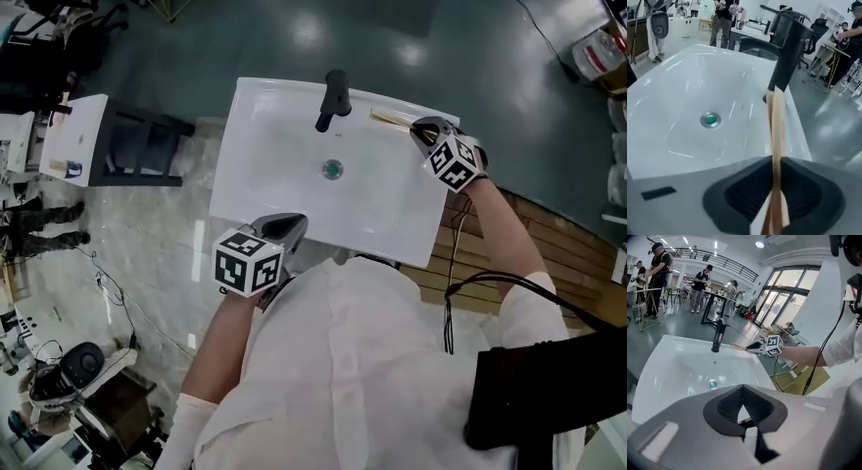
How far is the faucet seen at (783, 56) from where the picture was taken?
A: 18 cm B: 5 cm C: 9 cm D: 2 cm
A
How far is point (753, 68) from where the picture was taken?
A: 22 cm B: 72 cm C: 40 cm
C
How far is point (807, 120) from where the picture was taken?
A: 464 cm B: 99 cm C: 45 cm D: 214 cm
B
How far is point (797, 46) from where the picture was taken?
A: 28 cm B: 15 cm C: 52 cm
B
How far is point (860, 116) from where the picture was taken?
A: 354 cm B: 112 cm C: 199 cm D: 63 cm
B
